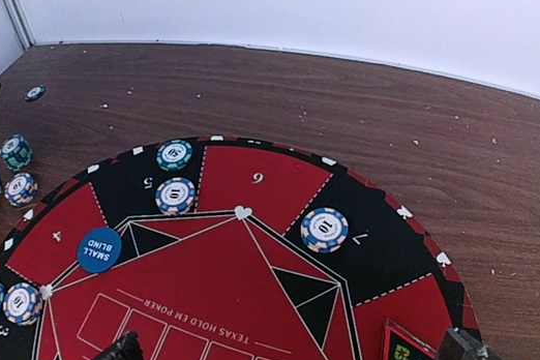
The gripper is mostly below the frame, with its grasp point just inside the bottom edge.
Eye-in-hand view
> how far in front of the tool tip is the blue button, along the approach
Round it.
7 inches
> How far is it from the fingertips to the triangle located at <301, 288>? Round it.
7 inches
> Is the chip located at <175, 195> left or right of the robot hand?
left
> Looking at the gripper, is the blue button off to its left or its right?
left
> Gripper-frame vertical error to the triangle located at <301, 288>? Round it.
4 inches down
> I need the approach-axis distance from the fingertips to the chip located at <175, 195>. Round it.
9 inches
